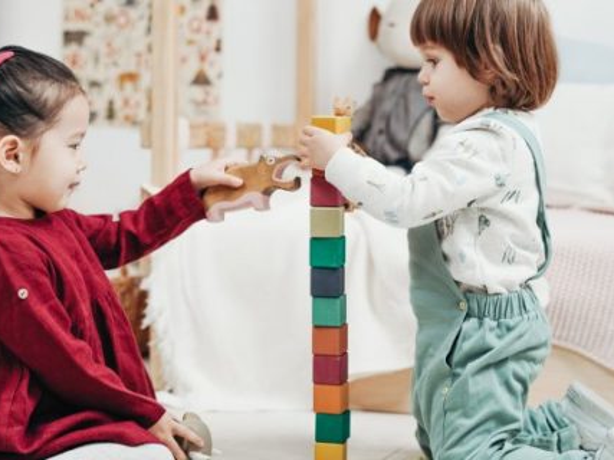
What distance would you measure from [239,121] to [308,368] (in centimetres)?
90

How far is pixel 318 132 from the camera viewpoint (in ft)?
4.51

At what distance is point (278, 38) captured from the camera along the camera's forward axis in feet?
8.96

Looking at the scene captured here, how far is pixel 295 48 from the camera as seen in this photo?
2714mm

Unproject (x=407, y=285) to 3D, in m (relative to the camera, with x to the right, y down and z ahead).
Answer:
(0.17, 0.09, 1.82)

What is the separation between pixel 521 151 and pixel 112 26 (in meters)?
1.75

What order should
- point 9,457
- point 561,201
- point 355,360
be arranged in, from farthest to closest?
1. point 561,201
2. point 355,360
3. point 9,457

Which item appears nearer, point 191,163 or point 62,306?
point 62,306

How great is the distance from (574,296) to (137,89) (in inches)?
58.6

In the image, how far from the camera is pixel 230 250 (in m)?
1.92

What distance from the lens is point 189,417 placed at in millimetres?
1492

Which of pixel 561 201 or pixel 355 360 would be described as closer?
pixel 355 360

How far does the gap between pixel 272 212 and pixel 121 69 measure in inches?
41.3

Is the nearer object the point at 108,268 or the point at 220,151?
the point at 108,268

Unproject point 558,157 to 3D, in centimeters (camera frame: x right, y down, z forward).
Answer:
(52, -15, 221)

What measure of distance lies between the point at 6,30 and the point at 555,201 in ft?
5.19

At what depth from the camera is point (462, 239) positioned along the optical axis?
1358mm

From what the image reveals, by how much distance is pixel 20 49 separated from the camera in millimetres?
1316

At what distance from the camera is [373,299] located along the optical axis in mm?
1852

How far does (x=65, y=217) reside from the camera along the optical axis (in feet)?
4.65

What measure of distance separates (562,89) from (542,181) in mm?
1011

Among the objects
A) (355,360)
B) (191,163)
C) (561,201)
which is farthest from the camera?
(191,163)

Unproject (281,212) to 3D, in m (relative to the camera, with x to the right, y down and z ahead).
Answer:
(-0.05, -0.03, 1.96)
